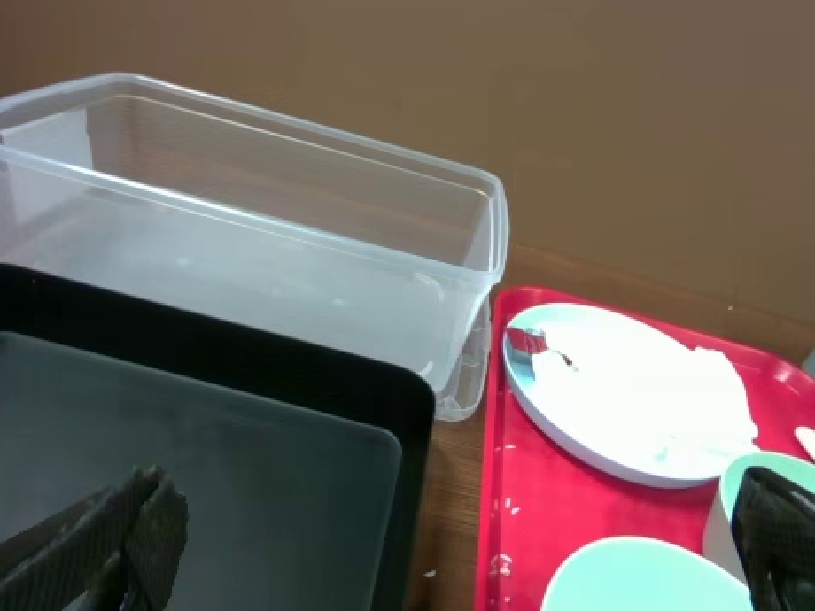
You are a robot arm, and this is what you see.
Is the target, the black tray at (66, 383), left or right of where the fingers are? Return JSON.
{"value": "left"}
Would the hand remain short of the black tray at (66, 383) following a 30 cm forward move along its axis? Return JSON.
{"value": false}
